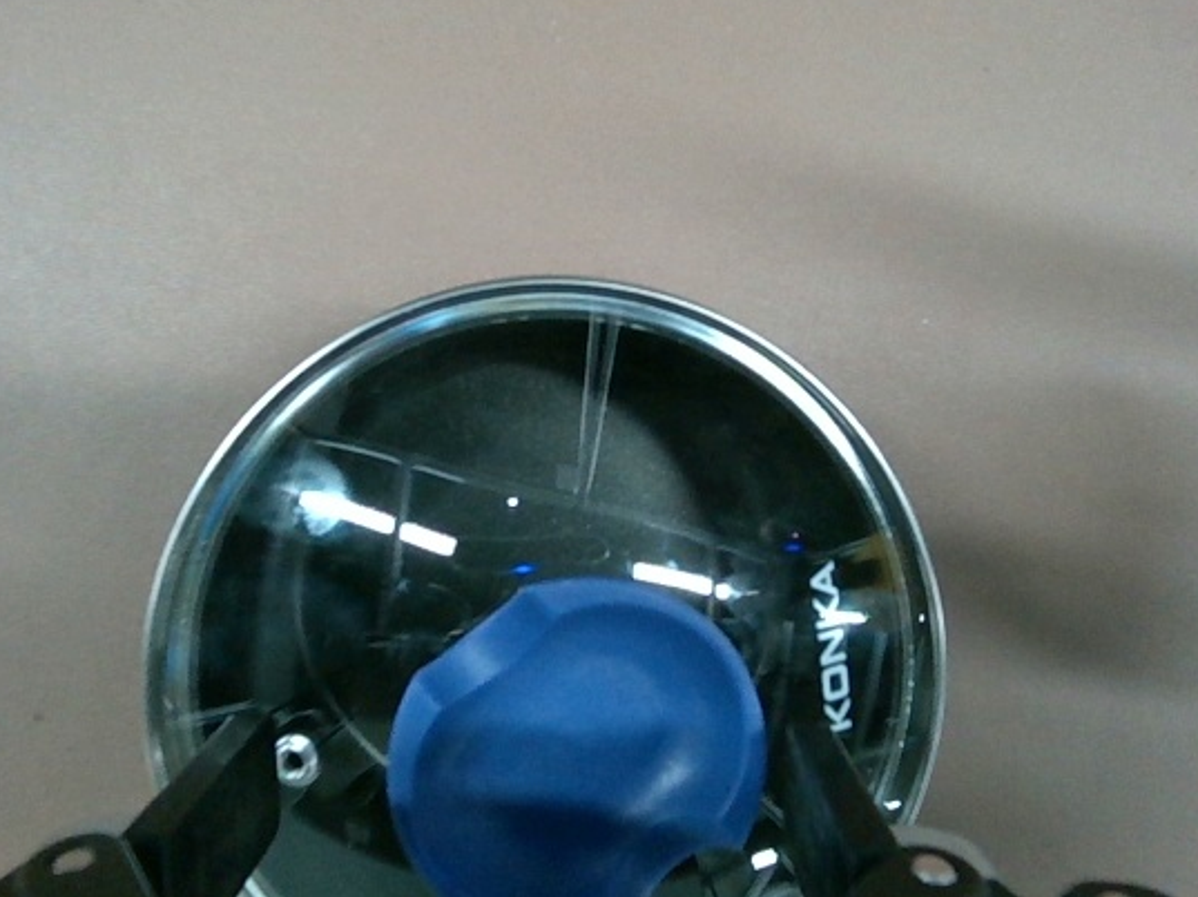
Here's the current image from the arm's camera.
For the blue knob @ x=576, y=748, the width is six centimetres.
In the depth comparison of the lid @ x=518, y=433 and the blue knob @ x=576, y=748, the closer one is the blue knob.
